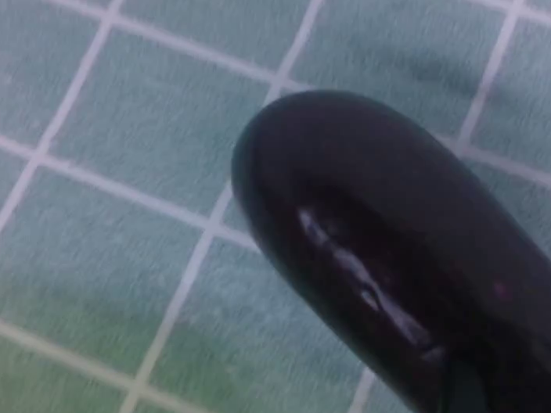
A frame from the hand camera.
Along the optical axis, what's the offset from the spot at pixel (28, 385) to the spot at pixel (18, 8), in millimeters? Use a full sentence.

Along the optical axis, the spot at pixel (18, 8) is offset behind the spot at pixel (28, 385) by 31 millimetres.

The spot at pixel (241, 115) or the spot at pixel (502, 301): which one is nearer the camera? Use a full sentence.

Of the spot at pixel (241, 115) and the spot at pixel (502, 301), nearest the camera position is the spot at pixel (502, 301).

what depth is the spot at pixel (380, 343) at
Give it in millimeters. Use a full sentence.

The scene depth at the spot at pixel (380, 343) is 123 millimetres.

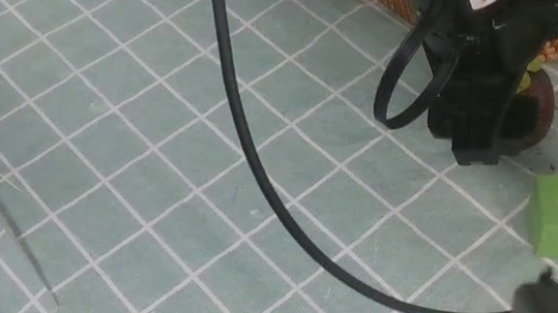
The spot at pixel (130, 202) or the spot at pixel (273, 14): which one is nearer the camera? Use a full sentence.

Of the spot at pixel (130, 202) and the spot at pixel (273, 14), nearest the camera position is the spot at pixel (130, 202).

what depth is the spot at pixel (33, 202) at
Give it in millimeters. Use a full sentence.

The scene depth at the spot at pixel (33, 202) is 605 millimetres.

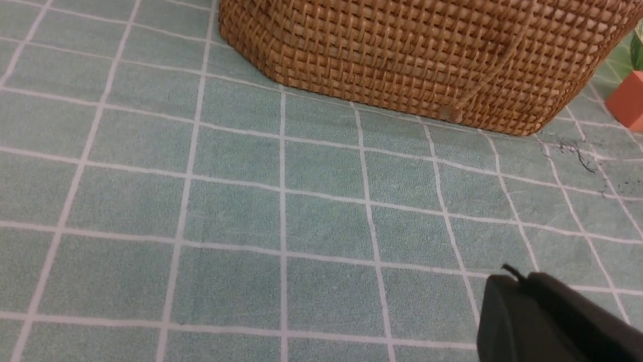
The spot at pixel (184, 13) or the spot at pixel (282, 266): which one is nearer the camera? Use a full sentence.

Of the spot at pixel (184, 13) and the spot at pixel (282, 266), nearest the camera position is the spot at pixel (282, 266).

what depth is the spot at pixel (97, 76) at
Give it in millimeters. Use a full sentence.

The scene depth at the spot at pixel (97, 76) is 268 millimetres.

